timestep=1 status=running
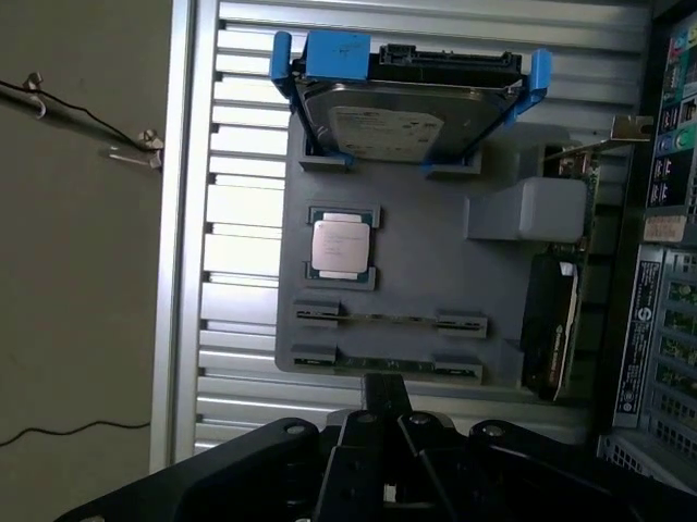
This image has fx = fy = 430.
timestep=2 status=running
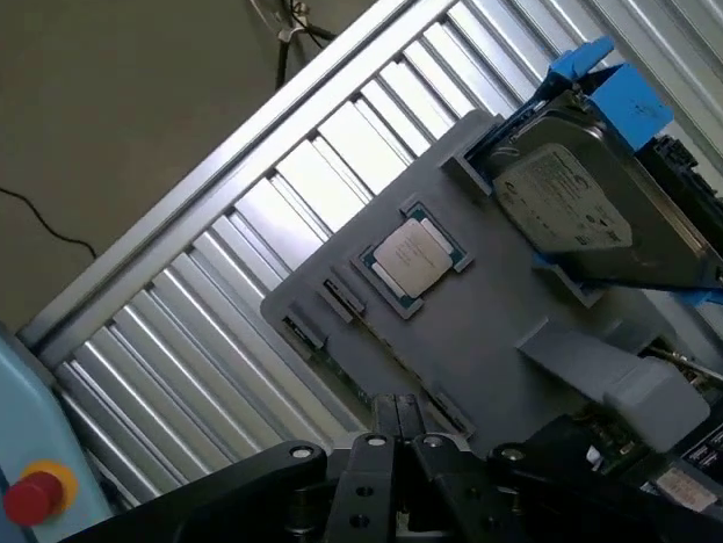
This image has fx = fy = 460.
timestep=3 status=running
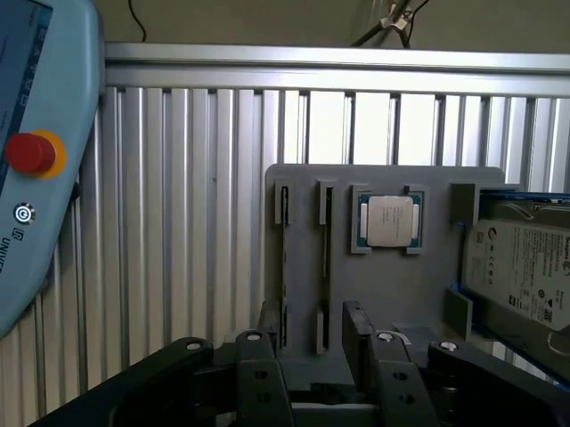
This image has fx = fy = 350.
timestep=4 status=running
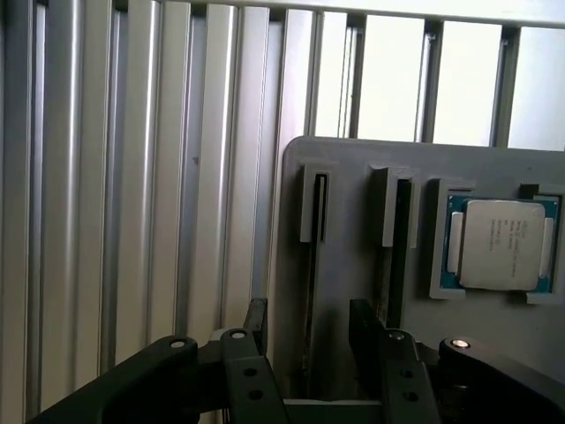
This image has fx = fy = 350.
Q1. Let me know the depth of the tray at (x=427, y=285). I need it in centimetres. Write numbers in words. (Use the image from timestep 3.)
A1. thirty-one centimetres

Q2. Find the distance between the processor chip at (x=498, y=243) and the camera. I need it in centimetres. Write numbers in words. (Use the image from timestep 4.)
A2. sixteen centimetres

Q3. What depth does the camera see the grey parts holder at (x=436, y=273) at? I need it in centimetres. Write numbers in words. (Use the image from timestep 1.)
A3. thirty-four centimetres

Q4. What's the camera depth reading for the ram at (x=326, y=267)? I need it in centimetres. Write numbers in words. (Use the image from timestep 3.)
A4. thirty centimetres

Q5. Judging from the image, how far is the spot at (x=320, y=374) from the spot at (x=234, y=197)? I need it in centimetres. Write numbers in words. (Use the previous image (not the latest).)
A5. eighteen centimetres

